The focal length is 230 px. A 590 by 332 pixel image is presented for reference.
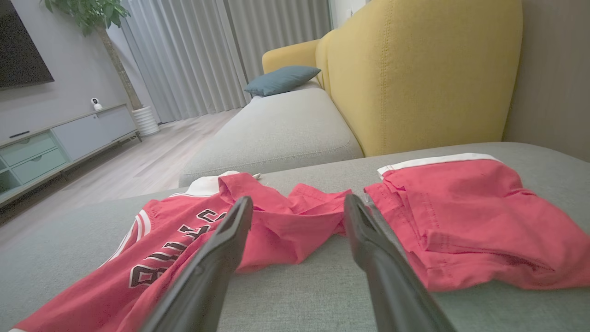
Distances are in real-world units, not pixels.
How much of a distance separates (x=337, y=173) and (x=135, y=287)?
0.31 m

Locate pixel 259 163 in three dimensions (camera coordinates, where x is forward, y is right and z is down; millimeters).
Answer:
(629, -100, -57)

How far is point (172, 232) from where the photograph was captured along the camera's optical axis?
29.0 centimetres

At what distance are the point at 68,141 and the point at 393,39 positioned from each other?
2736mm

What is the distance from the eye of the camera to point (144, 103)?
348.4cm

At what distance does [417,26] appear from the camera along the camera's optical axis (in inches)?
16.44

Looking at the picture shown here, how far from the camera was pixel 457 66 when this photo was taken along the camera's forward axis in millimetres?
440

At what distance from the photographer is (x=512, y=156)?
1.152 ft

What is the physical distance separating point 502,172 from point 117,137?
3.26 meters

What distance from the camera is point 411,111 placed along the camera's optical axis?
0.49 meters

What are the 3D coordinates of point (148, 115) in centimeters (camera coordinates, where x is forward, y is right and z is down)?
(309.8, -202.7, -95.4)

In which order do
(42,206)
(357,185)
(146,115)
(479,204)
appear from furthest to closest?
(146,115)
(42,206)
(357,185)
(479,204)

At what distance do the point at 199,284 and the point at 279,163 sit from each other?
1.847ft

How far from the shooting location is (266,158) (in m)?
0.63

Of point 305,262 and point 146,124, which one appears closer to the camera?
point 305,262

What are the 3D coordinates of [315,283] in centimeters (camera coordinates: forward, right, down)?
(20.9, 1.9, 9.2)

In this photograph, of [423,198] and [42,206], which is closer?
[423,198]

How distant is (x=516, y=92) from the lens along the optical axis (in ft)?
1.56

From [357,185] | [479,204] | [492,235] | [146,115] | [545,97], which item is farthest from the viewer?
[146,115]

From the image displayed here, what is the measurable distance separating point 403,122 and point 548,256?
40.4cm

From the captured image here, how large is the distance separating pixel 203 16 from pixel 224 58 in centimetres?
58.5

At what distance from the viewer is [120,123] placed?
102.25 inches

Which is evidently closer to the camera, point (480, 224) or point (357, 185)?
point (480, 224)
